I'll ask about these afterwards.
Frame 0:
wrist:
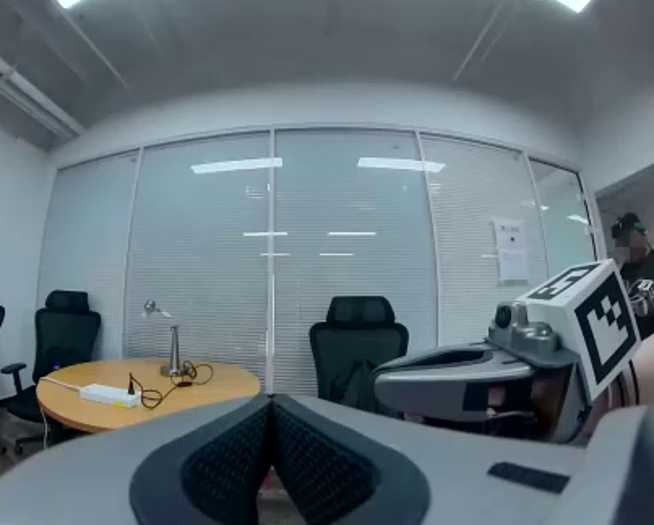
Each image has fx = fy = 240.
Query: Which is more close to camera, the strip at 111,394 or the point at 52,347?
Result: Of the strip at 111,394 and the point at 52,347, the shallower in depth is the strip at 111,394.
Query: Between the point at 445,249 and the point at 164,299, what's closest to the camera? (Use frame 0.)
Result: When the point at 445,249 and the point at 164,299 are compared by distance to the camera, the closer is the point at 164,299.
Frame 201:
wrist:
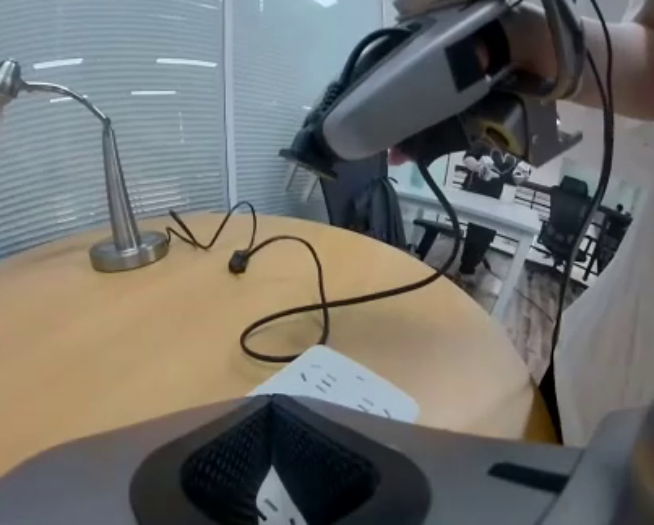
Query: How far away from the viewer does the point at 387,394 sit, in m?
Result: From where the picture was taken, the point at 387,394 is about 0.15 meters away.
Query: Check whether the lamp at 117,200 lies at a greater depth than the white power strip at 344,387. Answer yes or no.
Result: Yes
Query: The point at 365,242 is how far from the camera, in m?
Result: From the viewpoint of this photo, the point at 365,242 is 0.54 meters away.
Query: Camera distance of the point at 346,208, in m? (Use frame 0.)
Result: In camera coordinates, the point at 346,208 has a depth of 1.62 meters.
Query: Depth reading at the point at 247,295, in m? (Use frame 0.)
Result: The distance between the lens and the point at 247,295 is 1.45 meters.
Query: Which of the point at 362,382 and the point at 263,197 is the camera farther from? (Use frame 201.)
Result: Checking the point at 362,382 against the point at 263,197, the farther from the camera turns out to be the point at 263,197.
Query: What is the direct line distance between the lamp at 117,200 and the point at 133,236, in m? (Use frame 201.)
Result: Going straight from the lamp at 117,200 to the point at 133,236 covers 0.07 meters.
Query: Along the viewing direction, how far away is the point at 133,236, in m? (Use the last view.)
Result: The point at 133,236 sits 0.34 meters from the camera.
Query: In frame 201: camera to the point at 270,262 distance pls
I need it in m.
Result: The point at 270,262 sits 0.39 meters from the camera.
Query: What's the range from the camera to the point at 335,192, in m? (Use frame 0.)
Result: The distance from the camera to the point at 335,192 is 1.63 meters.
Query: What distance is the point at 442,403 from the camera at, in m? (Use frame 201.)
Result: The point at 442,403 is at a depth of 0.17 meters.
